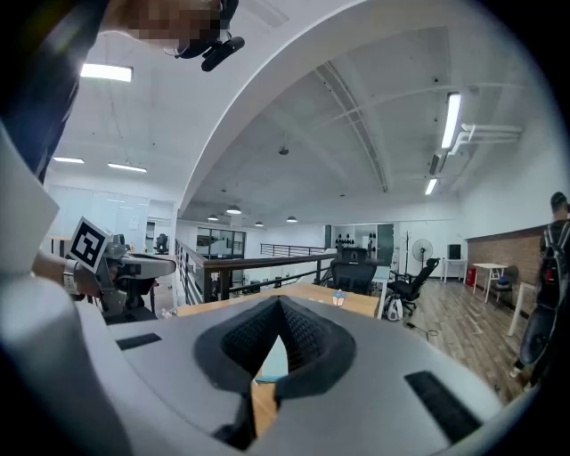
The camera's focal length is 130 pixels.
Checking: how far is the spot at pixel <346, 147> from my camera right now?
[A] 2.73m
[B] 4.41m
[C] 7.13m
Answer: [A]
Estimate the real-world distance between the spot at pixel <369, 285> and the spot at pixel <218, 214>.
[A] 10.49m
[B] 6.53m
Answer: [B]
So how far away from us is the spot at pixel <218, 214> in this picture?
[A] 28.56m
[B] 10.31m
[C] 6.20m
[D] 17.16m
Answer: [C]
